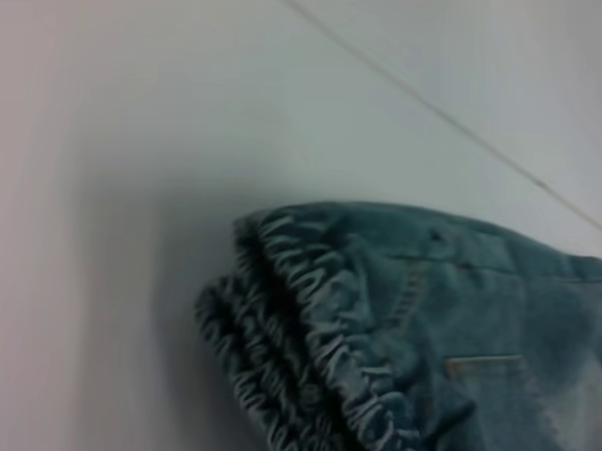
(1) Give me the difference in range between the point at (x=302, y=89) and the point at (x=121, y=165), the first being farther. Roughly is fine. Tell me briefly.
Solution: 10 centimeters behind.
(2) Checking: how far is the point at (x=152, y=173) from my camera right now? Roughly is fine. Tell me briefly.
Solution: Maybe 23 centimeters.
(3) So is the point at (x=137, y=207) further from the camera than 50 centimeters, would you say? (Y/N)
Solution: N.
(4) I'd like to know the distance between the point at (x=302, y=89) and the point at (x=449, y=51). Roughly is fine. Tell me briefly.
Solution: 20 centimeters or so.
